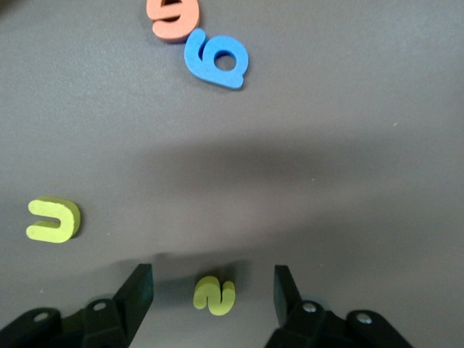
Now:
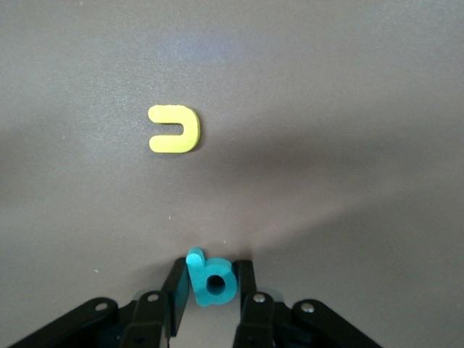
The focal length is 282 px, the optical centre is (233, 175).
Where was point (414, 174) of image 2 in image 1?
[259, 283]
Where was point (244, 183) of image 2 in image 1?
[114, 271]
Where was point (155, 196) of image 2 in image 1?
[29, 272]
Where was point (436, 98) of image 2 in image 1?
[283, 228]
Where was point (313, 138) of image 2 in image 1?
[179, 244]
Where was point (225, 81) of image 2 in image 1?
[108, 186]
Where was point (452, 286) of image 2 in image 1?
out of view
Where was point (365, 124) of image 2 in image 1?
[224, 239]
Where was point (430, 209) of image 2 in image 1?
[269, 312]
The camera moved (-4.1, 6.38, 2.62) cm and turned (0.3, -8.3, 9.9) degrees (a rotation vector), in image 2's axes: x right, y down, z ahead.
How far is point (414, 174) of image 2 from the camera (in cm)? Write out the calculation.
Match in image 1: (259, 283)
Lens distortion: small
Without the rotation = (259, 283) rotated by (-0.3, 8.3, -9.9) degrees = (320, 278)
Parallax in y = 278 − 174 = 104 px
Pixels from centre = 278 − 175 = 103 px
Depth = (focal length × move down − pixels from centre × move ahead) / parallax = (282 × 6.38 − 103 × 2.62) / 104 = (1799.16 − 269.86) / 104 = 1529.3 / 104 = 14.7 cm
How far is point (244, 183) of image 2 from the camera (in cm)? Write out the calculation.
Match in image 1: (114, 271)
Lens distortion: small
Without the rotation = (114, 271) rotated by (-0.3, 8.3, -9.9) degrees = (177, 283)
Parallax in y = 283 − 183 = 100 px
Pixels from centre = 283 − 175 = 108 px
Depth = (focal length × move down − pixels from centre × move ahead) / parallax = (282 × 6.38 − 108 × 2.62) / 100 = (1799.16 − 282.96) / 100 = 1516.2 / 100 = 15.2 cm
